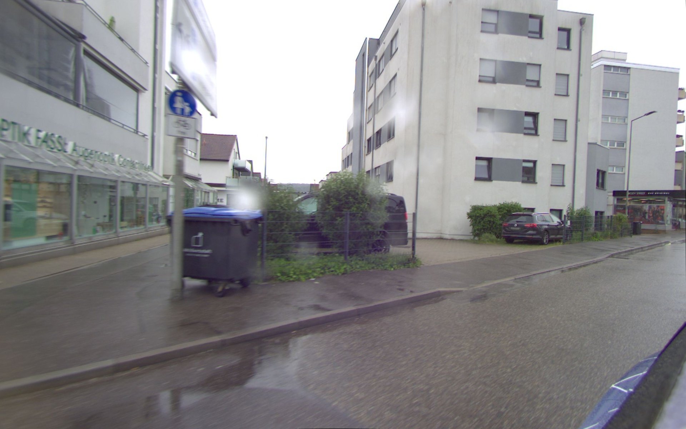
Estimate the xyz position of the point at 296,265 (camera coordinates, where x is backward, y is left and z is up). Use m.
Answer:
(-7.04, 0.83, -1.04)

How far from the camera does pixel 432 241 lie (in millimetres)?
18749

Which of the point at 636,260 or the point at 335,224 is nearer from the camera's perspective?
the point at 335,224

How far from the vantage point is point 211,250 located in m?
5.40

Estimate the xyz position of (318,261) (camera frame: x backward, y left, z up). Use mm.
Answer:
(-7453, 421, -1029)

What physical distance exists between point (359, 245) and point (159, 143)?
52.0ft

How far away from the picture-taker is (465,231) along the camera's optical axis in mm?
21100

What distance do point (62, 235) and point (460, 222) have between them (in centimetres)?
1866

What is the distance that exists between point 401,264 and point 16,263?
867cm

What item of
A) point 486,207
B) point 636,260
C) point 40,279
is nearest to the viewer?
point 40,279

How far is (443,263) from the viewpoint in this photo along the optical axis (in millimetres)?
9602

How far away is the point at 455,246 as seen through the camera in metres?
15.7

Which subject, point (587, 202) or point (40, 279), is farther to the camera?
point (587, 202)

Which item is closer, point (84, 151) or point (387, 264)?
point (387, 264)

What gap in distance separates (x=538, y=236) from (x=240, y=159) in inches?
1359

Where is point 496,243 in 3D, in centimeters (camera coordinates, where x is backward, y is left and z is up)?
(-1655, -739, -147)

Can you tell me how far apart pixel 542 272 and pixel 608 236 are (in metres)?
14.8

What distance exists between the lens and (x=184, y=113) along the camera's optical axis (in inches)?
203

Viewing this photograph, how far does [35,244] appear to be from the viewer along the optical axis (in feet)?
27.8

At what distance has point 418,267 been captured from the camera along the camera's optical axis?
29.0ft

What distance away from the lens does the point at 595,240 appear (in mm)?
17746

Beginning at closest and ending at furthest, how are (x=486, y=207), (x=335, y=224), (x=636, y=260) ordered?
(x=335, y=224) → (x=636, y=260) → (x=486, y=207)

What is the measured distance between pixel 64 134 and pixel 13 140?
3.35 m
